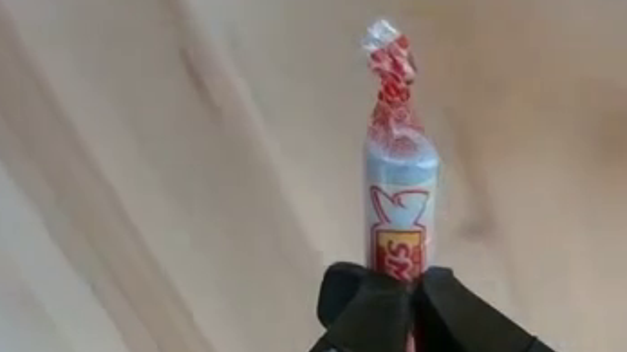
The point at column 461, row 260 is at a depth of 5.7 in.
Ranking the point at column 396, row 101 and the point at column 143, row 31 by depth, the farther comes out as the point at column 143, row 31.
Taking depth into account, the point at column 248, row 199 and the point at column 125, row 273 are 1.8 in apart.
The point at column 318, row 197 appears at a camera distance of 5.8 in.
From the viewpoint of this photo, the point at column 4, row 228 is 6.8 in away.
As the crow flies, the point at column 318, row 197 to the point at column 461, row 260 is 1.5 in.
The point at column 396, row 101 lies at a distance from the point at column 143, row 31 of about 2.9 in.
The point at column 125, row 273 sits 6.7 in from the camera.
